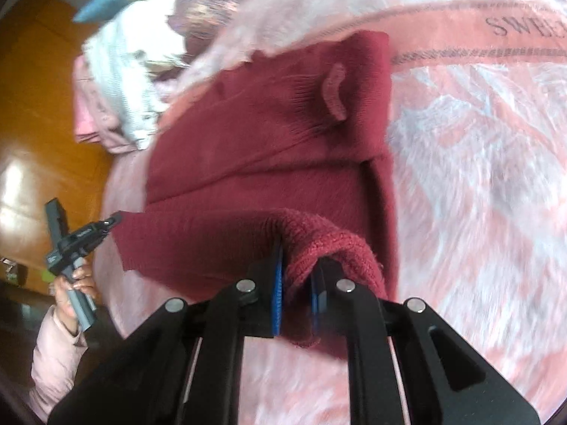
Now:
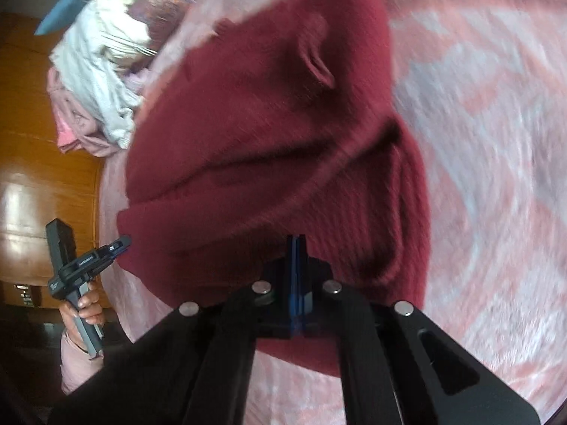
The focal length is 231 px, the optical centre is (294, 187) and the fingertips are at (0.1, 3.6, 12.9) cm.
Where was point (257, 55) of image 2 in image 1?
[286, 88]
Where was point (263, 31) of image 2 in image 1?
[293, 68]
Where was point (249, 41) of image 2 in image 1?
[280, 74]
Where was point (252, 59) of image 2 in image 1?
[282, 91]
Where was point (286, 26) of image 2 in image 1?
[313, 67]
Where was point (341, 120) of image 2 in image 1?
[347, 146]
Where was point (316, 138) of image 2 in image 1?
[326, 159]
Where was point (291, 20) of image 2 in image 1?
[318, 63]
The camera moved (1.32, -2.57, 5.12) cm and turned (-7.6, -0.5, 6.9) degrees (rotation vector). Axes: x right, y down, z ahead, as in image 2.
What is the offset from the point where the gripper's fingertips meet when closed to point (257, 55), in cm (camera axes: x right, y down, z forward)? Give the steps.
Same point in image 1: (286, 88)
Lens distortion: too large to triangulate
Depth by eye ≈ 18.6 cm
Right of the camera ≈ -3.5 cm
Down from the camera ≈ -12.1 cm
From the fingertips = (right, down, depth) - fingertips = (-3.5, -12.1, 18.6) - (0.1, 3.6, 12.9) = (-3.6, -15.7, 5.7) cm
Between the fingers? no
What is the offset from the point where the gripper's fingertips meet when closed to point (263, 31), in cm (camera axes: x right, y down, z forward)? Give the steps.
Same point in image 1: (293, 68)
Lens distortion: too large to triangulate
Depth by eye ≈ 19.2 cm
Right of the camera ≈ -3.2 cm
Down from the camera ≈ -15.6 cm
From the fingertips = (right, down, depth) - fingertips = (-3.2, -15.6, 19.2) - (0.1, 3.6, 12.9) = (-3.3, -19.2, 6.3) cm
Between the fingers? no
